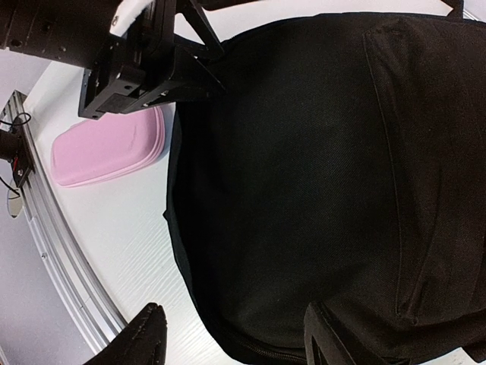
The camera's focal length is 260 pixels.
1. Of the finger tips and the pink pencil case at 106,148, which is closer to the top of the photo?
The pink pencil case at 106,148.
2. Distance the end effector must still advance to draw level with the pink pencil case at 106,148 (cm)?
24.6 centimeters.
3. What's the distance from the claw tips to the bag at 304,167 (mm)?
122 millimeters.
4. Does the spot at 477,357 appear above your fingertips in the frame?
No.
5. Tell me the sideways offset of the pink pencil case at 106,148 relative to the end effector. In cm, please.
17.7 centimeters left.
